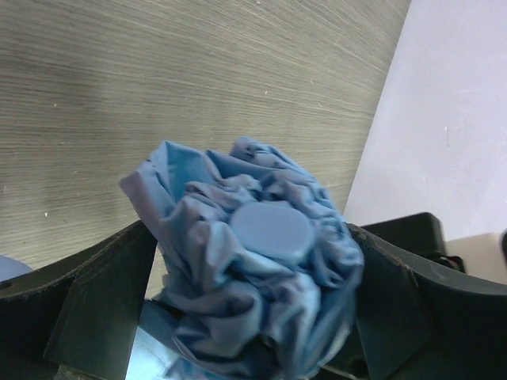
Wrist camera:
The side offset from the fingertips to the oval blue cap at (275, 231) works out to 1.0 cm right.
To be in line with the fabric at (254, 314), the fingertips should slide 0.3 cm right.
